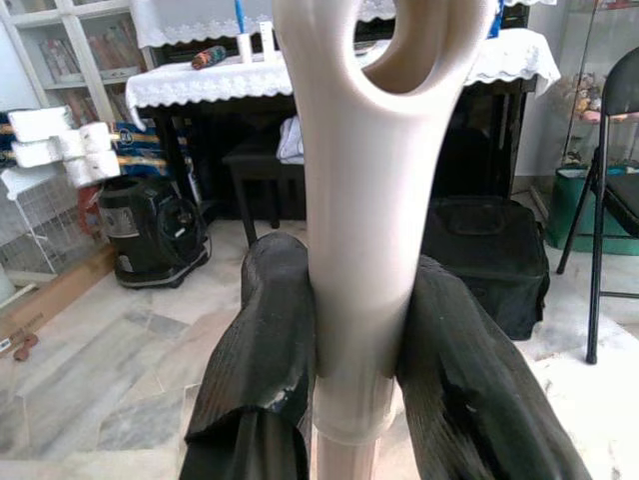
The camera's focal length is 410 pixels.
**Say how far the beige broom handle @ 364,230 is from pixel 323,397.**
Approximately 4.7cm.

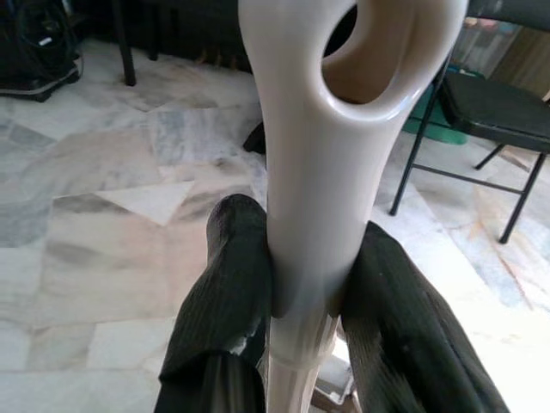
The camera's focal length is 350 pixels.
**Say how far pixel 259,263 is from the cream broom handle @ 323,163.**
Approximately 2.4cm.

